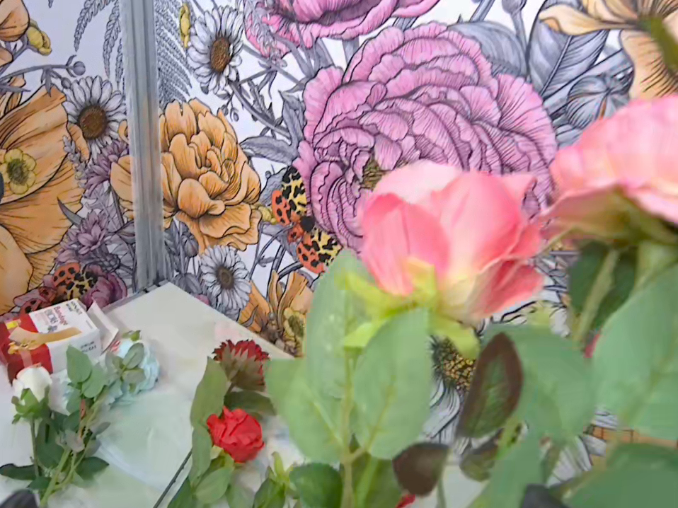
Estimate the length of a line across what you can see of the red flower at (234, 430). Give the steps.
Actual size ~ 6.7 cm
Edge pixels: (215, 415), (258, 451)
Apparent size = sqrt((258 - 215)**2 + (451 - 415)**2) = 56 px
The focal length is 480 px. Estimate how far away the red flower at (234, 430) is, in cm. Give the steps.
Distance from the camera = focal length * actual size / apparent size = 480 * 6.7 / 56 = 57.4 cm
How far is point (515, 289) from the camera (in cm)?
17.8
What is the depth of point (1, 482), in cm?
54.2
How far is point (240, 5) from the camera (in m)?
0.67
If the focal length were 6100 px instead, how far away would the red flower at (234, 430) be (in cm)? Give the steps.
Distance from the camera = focal length * actual size / apparent size = 6100 * 6.7 / 56 = 729.8 cm
